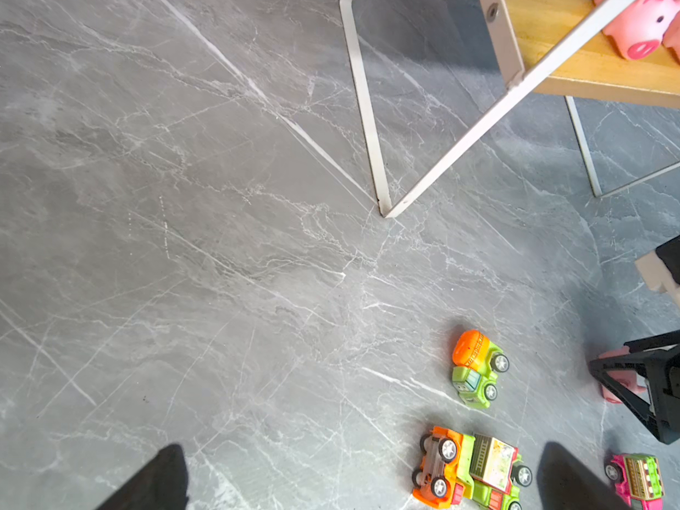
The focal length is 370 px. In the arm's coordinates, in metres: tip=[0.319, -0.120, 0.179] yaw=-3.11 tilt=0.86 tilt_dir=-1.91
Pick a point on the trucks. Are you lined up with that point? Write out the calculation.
Trucks: at (473, 473)
Where the gripper would land, going straight down: (267, 414)
Gap right in the picture ≈ 0.146 m
Gap up in the picture ≈ -0.042 m
Picture right, in the arm's axes = (cos(yaw), sin(yaw)) = (cos(-3.11), sin(-3.11)) = (-1.000, -0.032)
Picture up, in the arm's axes = (-sin(yaw), cos(yaw)) = (0.032, -1.000)
Move = gap right * picture right + gap up * picture up = 0.146 * (-1.000, -0.032) + (-0.042) * (0.032, -1.000) = (-0.147, 0.037) m
New position = tip + move = (0.319, -0.120) + (-0.147, 0.037) = (0.172, -0.083) m
Length of the move = sqrt((-0.147)^2 + 0.037^2) = 0.152 m
Lined up (within 0.02 m)? 0.152 >= 0.02, so no
